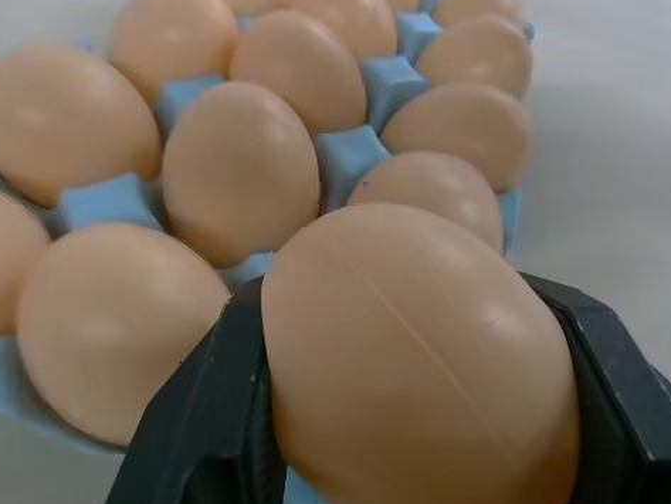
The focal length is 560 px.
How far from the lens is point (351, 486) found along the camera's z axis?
0.066 metres

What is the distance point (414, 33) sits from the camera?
0.212 metres

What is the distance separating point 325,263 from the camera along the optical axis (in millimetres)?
72

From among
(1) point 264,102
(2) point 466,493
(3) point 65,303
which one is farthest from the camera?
(1) point 264,102

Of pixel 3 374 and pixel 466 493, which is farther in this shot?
pixel 3 374

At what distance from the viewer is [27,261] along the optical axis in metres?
0.118

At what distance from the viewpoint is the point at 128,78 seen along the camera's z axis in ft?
0.525

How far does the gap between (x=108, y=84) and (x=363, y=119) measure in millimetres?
74

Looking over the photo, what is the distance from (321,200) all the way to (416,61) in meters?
0.085

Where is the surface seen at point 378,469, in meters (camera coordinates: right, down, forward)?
(0.005, 0.025, 0.064)

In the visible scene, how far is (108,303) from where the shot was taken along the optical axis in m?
0.103

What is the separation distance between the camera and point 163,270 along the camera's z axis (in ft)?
0.356

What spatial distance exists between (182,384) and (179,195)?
0.078 meters

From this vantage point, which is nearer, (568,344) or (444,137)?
(568,344)

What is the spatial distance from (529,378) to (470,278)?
0.014 metres

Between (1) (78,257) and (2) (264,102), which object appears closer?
(1) (78,257)

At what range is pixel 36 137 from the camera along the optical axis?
135mm

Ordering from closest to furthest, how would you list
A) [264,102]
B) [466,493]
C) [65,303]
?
1. [466,493]
2. [65,303]
3. [264,102]

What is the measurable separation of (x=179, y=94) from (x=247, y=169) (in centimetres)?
4.1

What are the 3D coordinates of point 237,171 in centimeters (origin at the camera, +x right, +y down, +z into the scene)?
(-2.3, -1.9, 13.4)

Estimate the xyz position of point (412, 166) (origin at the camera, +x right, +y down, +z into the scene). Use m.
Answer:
(0.020, -0.022, 0.144)

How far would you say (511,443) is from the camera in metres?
0.062
